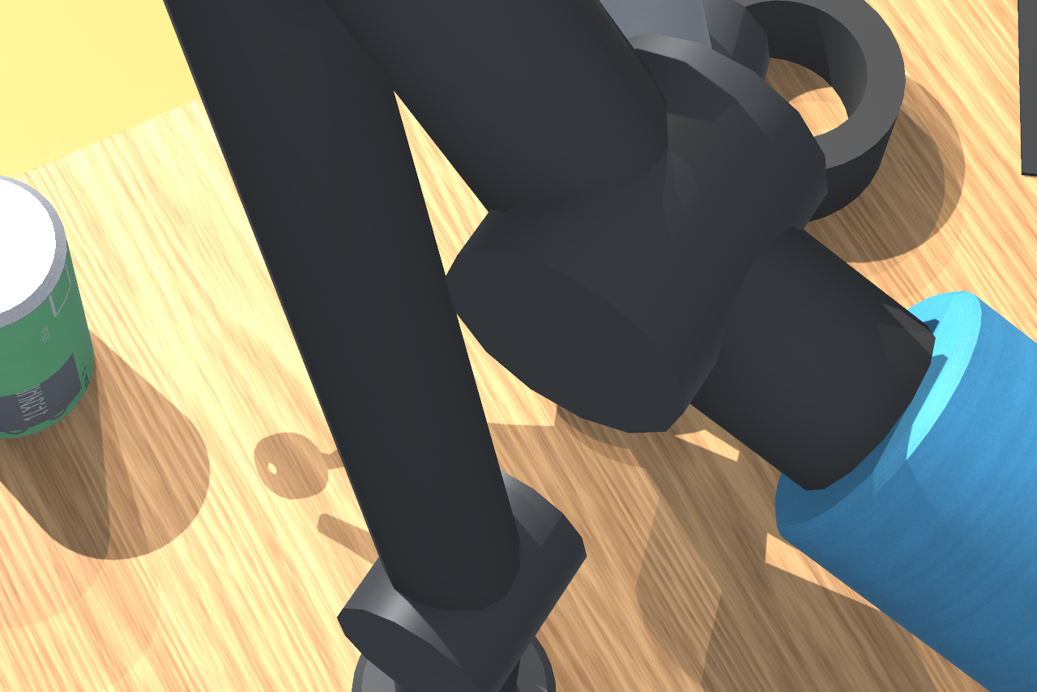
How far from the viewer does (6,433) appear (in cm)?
104.0

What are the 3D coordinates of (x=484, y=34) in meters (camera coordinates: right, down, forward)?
(-0.007, -0.067, 0.511)

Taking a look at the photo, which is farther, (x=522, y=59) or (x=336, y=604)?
(x=336, y=604)

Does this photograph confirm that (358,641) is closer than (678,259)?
No

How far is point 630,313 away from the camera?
0.519m

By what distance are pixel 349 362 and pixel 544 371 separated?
0.479 feet

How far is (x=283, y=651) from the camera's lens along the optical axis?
1011 mm

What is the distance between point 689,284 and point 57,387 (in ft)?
1.808

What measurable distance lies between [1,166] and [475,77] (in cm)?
134.5

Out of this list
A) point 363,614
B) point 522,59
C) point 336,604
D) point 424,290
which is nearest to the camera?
point 522,59

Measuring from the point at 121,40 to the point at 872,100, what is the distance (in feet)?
2.976

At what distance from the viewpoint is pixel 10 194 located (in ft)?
3.210

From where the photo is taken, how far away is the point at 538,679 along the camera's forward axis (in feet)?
3.197

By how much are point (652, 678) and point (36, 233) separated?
31.7 cm

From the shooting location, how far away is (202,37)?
0.582m

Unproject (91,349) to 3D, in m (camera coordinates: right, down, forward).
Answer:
(-0.189, 0.002, 1.057)

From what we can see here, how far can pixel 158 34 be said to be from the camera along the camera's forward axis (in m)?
1.863

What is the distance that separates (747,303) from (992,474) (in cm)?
6.7

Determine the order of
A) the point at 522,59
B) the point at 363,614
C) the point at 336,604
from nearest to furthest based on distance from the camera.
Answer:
the point at 522,59 → the point at 363,614 → the point at 336,604

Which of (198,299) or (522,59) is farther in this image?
(198,299)

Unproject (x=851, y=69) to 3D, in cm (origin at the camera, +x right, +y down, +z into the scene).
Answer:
(15.7, -13.1, 112.6)

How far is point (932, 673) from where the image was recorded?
1.021 metres

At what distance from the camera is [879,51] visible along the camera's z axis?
110.7cm
